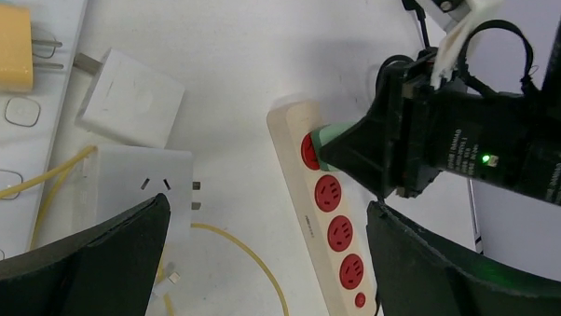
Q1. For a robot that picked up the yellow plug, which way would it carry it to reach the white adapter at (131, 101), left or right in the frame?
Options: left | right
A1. right

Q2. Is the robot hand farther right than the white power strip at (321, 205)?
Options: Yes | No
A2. No

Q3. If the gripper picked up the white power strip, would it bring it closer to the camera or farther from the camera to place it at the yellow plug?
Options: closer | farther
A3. closer

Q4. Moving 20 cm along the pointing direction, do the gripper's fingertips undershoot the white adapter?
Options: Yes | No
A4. No

